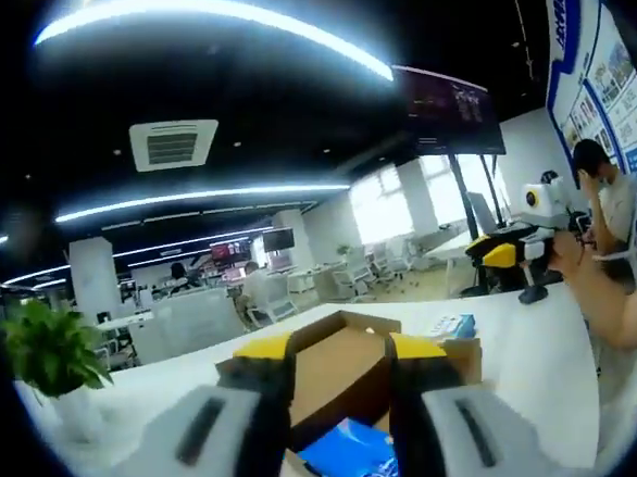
What's the camera depth reading for pixel x=241, y=286?
Answer: about 3.05 m
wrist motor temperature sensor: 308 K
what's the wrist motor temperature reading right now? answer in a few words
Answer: 308 K
If I'm looking through this camera, how far away is pixel x=298, y=76?
Answer: about 1.86 m
Find the distance between the open brown cardboard shoe box at x=336, y=369 and the camera.
Answer: about 0.32 m
How far into the scene is pixel x=399, y=272, counting from the camera?
Answer: about 3.87 m
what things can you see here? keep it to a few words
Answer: cardboard box, blue packs, plant, robot arm, chairs, screens, people
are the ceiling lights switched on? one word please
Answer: yes
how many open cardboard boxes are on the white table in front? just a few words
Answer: one box
